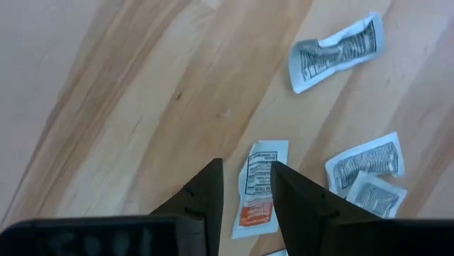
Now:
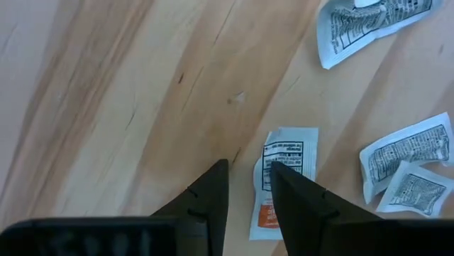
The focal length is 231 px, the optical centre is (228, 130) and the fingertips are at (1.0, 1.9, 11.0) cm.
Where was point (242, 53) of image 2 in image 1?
[230, 78]
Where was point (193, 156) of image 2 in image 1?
[186, 161]
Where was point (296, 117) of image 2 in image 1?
[273, 132]
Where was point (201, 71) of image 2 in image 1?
[196, 91]
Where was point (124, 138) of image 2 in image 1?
[128, 143]
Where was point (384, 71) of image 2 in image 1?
[344, 97]
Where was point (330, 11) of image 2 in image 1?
[299, 48]
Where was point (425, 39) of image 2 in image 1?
[374, 74]
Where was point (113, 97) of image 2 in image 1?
[121, 109]
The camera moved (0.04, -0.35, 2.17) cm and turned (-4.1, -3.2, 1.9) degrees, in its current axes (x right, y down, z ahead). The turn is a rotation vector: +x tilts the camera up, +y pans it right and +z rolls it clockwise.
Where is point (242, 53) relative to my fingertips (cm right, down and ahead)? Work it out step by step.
Same point in image 1: (230, 78)
Lens distortion: small
With the camera's turn undone = (230, 78) rotated by (4.1, 3.2, -1.9) degrees = (241, 60)
Shift in y = 60 - 53 = 7 px, too small to triangulate
Depth by eye: about 9.9 cm
Right of the camera = (x - centre x) * depth / focal length = (242 - 228) * 9.9 / 231 = 0.6 cm
Down from the camera = (y - centre y) * depth / focal length = (53 - 130) * 9.9 / 231 = -3.3 cm
From the fingertips = (right, down, depth) - fingertips = (0.6, -3.3, 9.9) - (1.0, 1.9, 11.0) = (-0.4, -5.2, -1.1) cm
Between the fingers? no
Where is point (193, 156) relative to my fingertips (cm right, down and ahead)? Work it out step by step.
Same point in image 1: (186, 161)
Lens distortion: small
With the camera's turn undone = (186, 161) rotated by (4.1, 3.2, -1.9) degrees = (200, 145)
Shift in y = 145 - 156 = -11 px
Pixels from centre = 145 - 130 = 15 px
Depth = (focal length * move down - pixels from centre * move ahead) / shift = (231 * (-0.35) - 15 * 2.17) / (-11) = (-80.85 - 32.55) / (-11) = -113.4 / (-11) = 10.3 cm
Right of the camera = (x - centre x) * depth / focal length = (193 - 228) * 10.3 / 231 = -1.6 cm
Down from the camera = (y - centre y) * depth / focal length = (156 - 130) * 10.3 / 231 = 1.2 cm
From the fingertips = (right, down, depth) - fingertips = (-1.6, 1.2, 10.3) - (1.0, 1.9, 11.0) = (-2.6, -0.7, -0.7) cm
Between the fingers? maybe
